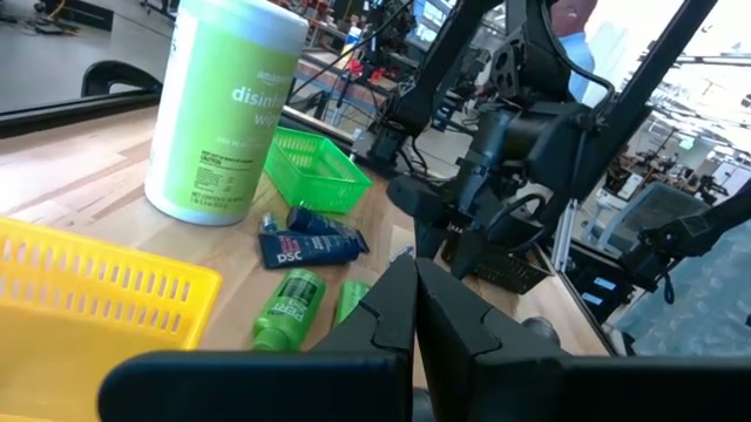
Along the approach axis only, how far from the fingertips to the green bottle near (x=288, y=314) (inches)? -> The green bottle near (x=288, y=314) is 6 inches ahead.
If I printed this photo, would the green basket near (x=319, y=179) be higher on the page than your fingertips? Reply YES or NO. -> YES.
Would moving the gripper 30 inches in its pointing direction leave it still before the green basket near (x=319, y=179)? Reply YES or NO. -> NO
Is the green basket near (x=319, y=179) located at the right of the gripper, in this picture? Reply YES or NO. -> NO
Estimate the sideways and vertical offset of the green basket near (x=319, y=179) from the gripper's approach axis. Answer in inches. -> Move 3 inches left and 3 inches down.
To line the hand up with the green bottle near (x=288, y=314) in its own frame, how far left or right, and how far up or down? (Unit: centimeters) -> You'd move 8 centimeters left and 12 centimeters down.
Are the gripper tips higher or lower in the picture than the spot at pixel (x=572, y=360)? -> The gripper tips are higher in the picture.
